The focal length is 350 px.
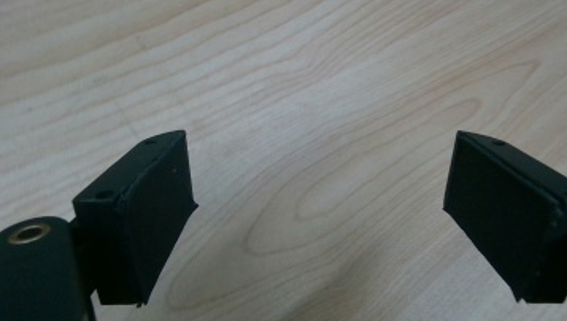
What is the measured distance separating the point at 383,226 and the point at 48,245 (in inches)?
4.01

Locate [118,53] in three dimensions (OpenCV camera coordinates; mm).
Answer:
(-72, -47, 154)

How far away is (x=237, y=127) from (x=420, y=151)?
3.02 inches

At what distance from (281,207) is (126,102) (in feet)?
0.253

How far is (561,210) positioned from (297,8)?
0.149 meters

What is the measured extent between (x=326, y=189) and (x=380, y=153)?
0.095ft

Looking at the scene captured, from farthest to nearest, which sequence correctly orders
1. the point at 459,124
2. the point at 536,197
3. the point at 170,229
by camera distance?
1. the point at 459,124
2. the point at 170,229
3. the point at 536,197

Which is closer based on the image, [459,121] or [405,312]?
[405,312]

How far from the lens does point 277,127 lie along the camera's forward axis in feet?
0.468

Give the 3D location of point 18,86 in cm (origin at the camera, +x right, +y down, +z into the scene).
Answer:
(-10.6, -3.0, 14.2)

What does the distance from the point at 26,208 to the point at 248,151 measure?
0.079 meters

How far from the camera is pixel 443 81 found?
16.1 cm

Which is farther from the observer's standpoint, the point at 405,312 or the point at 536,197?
the point at 405,312

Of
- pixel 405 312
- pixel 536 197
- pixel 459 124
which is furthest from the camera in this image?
pixel 459 124

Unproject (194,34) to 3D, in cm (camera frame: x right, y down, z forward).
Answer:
(-4.1, -5.9, 16.2)

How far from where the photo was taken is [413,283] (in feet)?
0.386

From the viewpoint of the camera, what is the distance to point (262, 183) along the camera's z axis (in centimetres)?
13.1

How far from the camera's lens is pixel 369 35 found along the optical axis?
0.562ft

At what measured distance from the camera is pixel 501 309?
11.5cm

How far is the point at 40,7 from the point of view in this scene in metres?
0.162

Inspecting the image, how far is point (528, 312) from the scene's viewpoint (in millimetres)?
115

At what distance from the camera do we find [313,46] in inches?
6.48

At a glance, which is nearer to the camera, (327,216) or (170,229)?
(170,229)
